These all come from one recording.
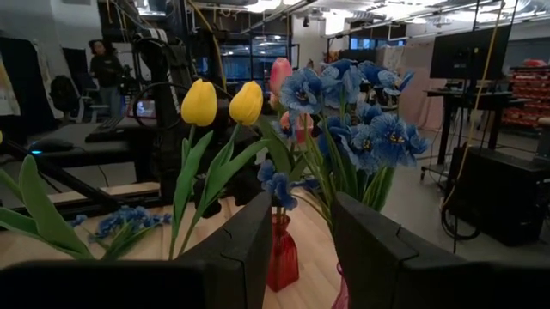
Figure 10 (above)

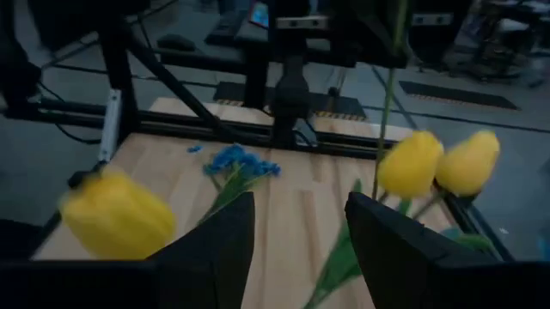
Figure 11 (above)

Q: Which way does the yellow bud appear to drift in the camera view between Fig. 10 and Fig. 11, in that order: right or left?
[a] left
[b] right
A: [b]
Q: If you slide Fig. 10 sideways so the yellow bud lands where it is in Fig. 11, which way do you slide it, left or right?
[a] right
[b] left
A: [a]
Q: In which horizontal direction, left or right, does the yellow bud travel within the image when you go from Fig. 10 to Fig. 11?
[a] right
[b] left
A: [a]
